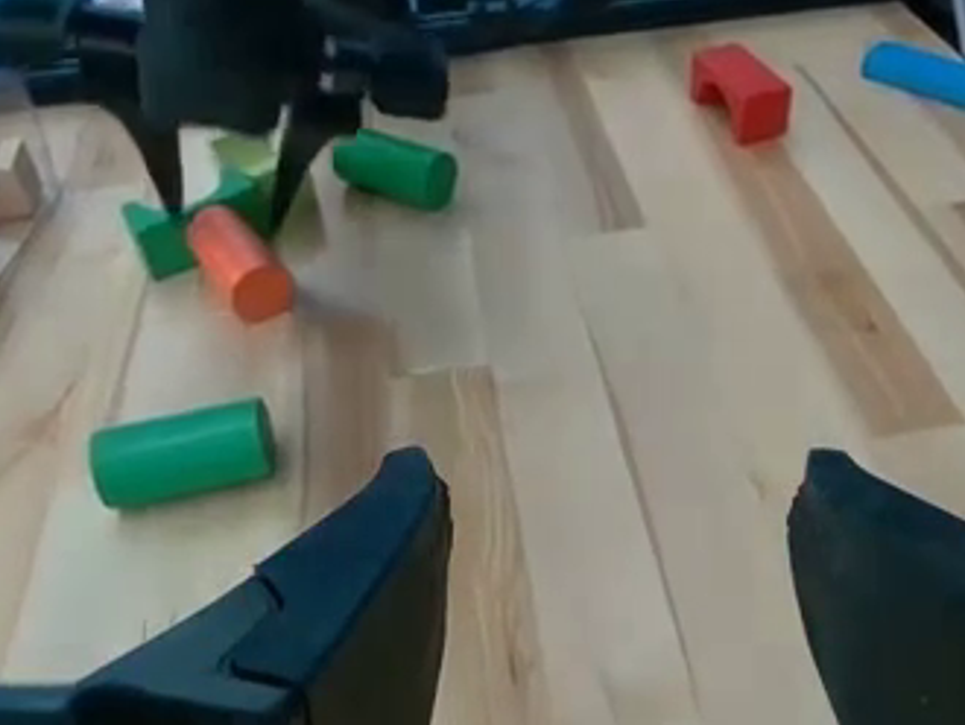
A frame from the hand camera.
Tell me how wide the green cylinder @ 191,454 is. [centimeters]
Around 2.9 centimeters.
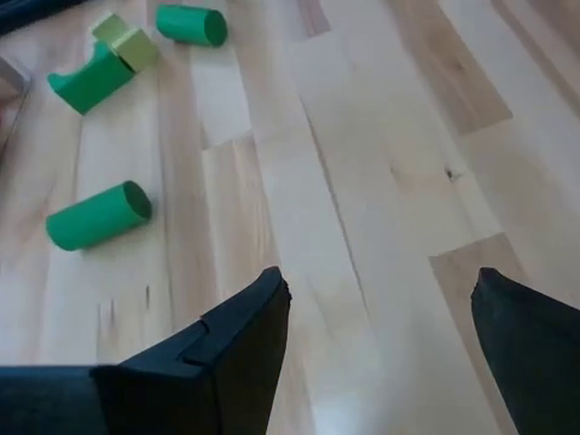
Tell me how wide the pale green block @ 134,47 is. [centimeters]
Around 3.0 centimeters.
